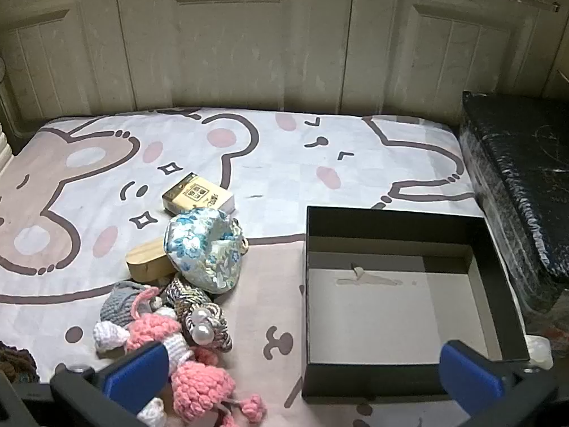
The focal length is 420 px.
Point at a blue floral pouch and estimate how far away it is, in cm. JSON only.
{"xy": [204, 247], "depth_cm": 40.3}
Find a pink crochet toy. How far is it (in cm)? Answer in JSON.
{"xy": [191, 367], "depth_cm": 33.3}
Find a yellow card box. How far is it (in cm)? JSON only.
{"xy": [197, 195], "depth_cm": 49.5}
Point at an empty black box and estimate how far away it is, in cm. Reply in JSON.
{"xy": [397, 294], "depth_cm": 44.7}
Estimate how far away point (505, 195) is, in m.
0.482
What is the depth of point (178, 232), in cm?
40.2
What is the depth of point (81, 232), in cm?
48.2
